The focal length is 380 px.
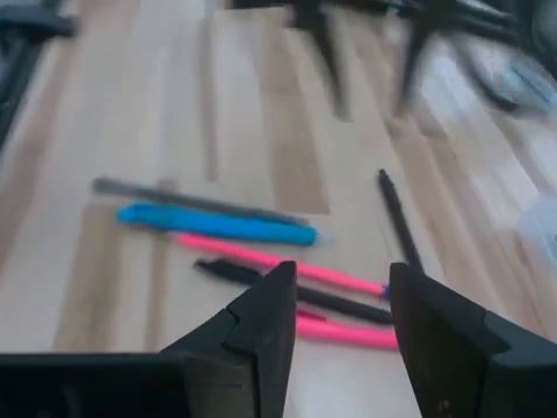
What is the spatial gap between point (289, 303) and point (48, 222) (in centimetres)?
21.5

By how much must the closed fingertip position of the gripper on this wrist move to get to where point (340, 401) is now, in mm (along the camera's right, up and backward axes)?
(17, -94, -110)

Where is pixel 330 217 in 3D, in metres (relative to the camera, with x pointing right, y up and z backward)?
(0.042, -0.007, -0.301)

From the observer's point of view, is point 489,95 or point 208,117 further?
point 489,95

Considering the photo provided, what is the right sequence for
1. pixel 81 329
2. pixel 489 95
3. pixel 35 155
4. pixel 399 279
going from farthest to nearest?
pixel 489 95 > pixel 35 155 > pixel 81 329 > pixel 399 279

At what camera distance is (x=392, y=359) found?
0.241m

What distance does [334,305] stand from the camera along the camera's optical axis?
0.248 metres

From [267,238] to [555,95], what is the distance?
0.546m

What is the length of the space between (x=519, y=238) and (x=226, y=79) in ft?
1.057

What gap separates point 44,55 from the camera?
0.334m

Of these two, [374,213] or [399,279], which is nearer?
[399,279]

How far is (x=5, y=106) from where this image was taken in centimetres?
29.1

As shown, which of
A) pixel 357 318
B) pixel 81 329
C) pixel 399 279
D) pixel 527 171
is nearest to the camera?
pixel 399 279

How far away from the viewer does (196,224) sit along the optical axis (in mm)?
255

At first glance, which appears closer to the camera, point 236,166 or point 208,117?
point 236,166

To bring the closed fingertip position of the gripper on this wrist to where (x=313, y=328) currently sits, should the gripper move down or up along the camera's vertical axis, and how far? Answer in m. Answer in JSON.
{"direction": "down", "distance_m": 0.055}

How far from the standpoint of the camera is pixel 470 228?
0.334 metres

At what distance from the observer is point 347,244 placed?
0.947ft

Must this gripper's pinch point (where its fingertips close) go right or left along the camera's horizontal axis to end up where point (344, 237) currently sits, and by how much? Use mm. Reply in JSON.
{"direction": "right", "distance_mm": 32}

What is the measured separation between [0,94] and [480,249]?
40.6 cm

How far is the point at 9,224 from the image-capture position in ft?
0.778

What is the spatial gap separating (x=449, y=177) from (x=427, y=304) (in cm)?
33.3

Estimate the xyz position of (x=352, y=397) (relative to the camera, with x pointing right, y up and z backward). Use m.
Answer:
(0.044, -0.112, -0.220)

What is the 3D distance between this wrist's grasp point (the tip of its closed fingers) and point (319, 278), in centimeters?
15.6

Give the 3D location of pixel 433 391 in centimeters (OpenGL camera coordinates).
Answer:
(3.2, -3.8, -7.5)

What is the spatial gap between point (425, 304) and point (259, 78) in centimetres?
35.3

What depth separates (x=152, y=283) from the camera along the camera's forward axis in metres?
0.235
